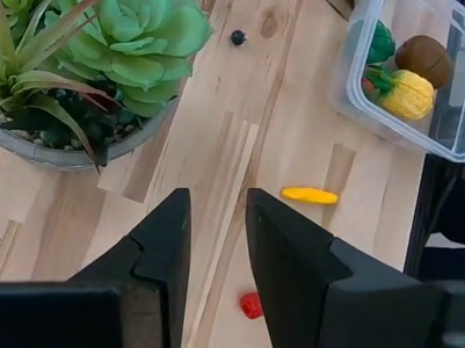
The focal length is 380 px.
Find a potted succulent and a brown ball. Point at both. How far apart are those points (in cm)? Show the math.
Potted succulent: at (75, 30), depth ~ 14.8 cm
Brown ball: at (421, 57), depth ~ 42.2 cm
Difference in the image plane ~ 31.1 cm
Depth difference = 42.2 - 14.8 = 27.4 cm
Total distance = sqrt(difference in the image plane**2 + depth difference**2) = sqrt(31.1**2 + 27.4**2) = 41.4 cm
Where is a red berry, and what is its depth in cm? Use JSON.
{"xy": [251, 306], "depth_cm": 35.8}
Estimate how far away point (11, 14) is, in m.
0.193
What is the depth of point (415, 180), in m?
0.451
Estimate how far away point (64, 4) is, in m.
0.181
